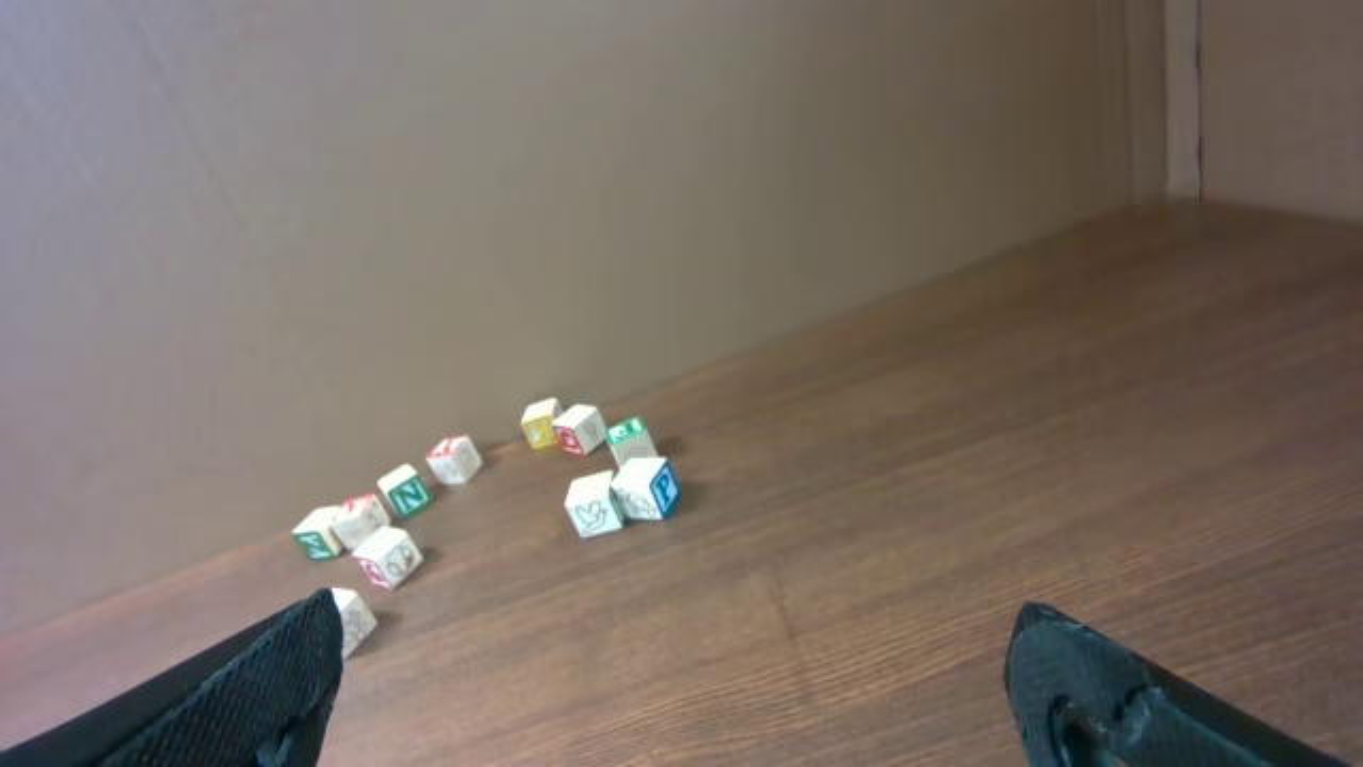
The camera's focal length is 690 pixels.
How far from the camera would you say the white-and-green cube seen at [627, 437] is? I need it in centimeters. 50.1 cm, roughly.
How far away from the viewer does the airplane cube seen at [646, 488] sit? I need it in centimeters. 43.8 cm from the camera.
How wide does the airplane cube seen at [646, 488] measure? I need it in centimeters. 4.3 cm wide.
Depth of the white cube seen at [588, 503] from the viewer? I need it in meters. Somewhere near 0.445 m.
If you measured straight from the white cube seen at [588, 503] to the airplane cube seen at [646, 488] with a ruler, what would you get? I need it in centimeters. About 4.0 cm, straight-line.
